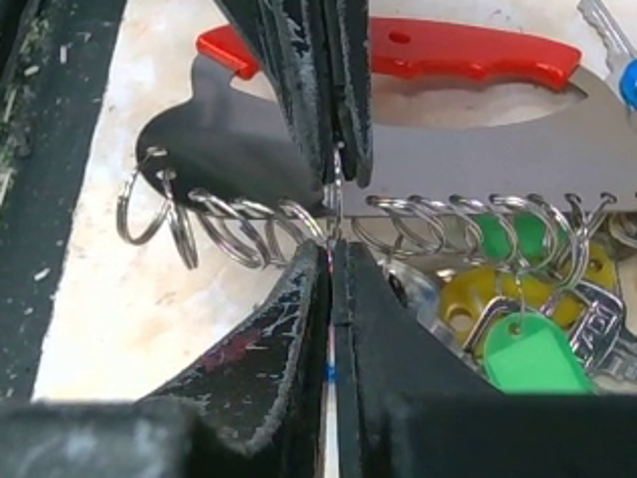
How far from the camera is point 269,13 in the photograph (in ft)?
0.514

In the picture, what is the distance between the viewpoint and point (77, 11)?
28.9 centimetres

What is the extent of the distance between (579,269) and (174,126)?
0.338 ft

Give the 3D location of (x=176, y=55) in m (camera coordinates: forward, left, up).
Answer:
(0.256, 0.046, 0.060)

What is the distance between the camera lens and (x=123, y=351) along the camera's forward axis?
0.215 m

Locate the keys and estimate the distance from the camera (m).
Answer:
[603,329], 0.201 m

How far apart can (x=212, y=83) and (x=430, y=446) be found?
17.3cm

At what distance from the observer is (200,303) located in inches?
8.61

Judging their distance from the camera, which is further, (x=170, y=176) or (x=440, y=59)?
(x=440, y=59)

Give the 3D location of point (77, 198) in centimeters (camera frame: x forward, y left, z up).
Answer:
(25.4, 7.6, 1.3)

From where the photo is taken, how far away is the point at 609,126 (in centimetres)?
20.6

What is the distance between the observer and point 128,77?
0.831ft

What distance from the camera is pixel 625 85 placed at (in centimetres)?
23.4

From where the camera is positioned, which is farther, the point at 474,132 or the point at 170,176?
the point at 474,132

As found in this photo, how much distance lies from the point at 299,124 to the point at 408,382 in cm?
8.4

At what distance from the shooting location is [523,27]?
25.1cm

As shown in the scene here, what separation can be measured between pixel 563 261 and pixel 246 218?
0.079 metres

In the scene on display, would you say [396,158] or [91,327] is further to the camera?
[91,327]

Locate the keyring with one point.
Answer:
(521,158)
